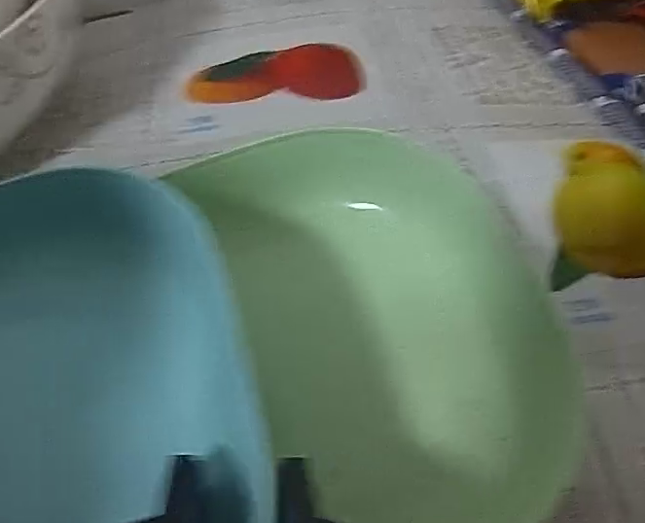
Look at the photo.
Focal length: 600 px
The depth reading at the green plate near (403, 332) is 0.182 m.
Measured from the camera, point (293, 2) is 0.333 m away.
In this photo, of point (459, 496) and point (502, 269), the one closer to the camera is point (459, 496).
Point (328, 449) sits 0.159 m from the camera.
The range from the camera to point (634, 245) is 0.203 m.
